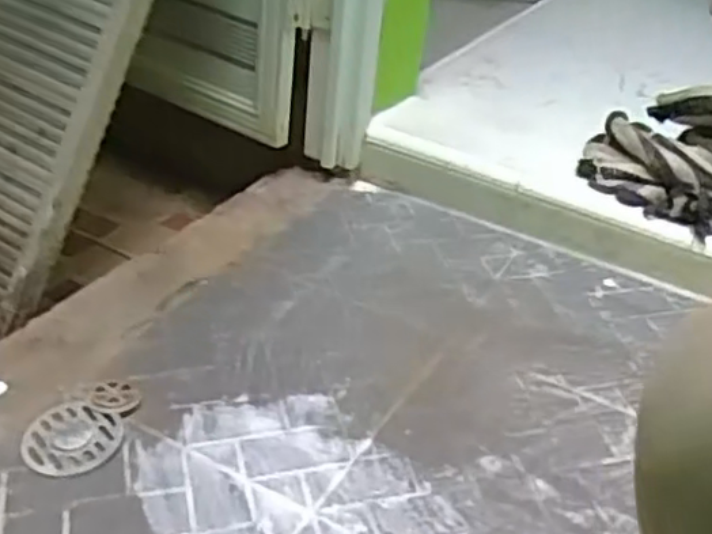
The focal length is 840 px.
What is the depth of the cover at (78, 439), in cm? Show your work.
Opposite edges: (21, 439), (123, 439)
True span ≈ 8.1 cm
Apparent span = 123 − 21 = 102 px
Depth = focal length × true span / apparent span = 840 × 8.1 / 102 = 66.7 cm
